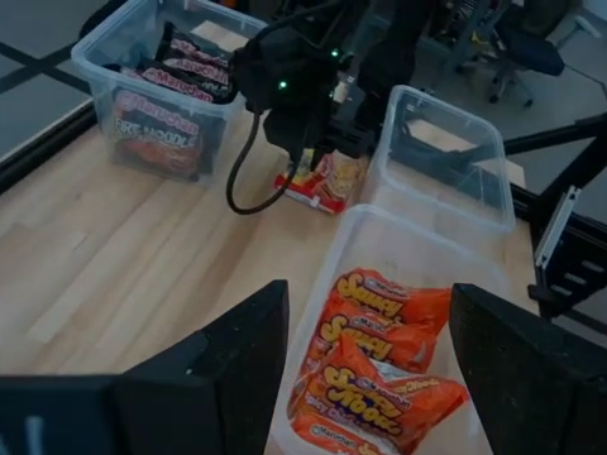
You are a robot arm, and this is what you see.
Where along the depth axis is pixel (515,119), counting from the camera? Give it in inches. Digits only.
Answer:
116
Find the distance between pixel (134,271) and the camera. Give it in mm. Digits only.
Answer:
482
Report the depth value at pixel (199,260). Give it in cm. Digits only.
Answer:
51
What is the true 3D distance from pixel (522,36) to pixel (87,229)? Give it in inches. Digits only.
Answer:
142
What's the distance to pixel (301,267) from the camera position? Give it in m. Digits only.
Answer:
0.55
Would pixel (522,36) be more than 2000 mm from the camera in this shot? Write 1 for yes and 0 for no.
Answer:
1
